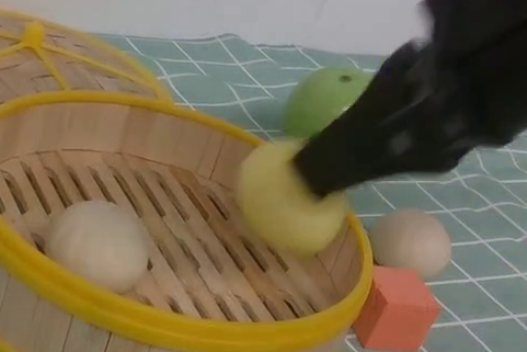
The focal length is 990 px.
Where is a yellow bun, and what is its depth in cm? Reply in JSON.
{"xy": [294, 219], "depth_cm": 50.8}
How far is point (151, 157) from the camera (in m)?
0.607
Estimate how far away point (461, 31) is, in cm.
39.7
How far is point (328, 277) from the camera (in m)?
0.538
